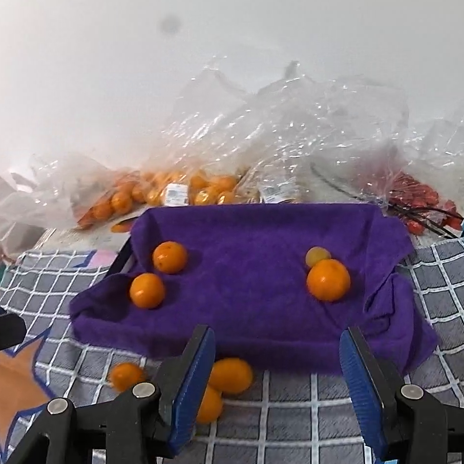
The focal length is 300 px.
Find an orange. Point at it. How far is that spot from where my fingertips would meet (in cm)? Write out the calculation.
Where the fingertips would meet: pixel (278, 339), depth ≈ 12.9 cm
Orange: pixel (328, 282), depth ≈ 28.7 cm
Forward = object depth - fingertip depth = 28.7 - 12.9 = 15.8 cm
Right of the fingertips ≈ 4.9 cm
Down from the fingertips ≈ -1.2 cm
Total distance = √(forward² + right² + down²) = √(15.8² + 4.9² + (-1.2)²) = 16.6 cm
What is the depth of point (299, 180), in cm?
39.0
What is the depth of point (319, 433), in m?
0.210
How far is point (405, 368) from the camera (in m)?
0.238
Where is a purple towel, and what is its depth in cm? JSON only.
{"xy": [242, 282], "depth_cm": 33.7}
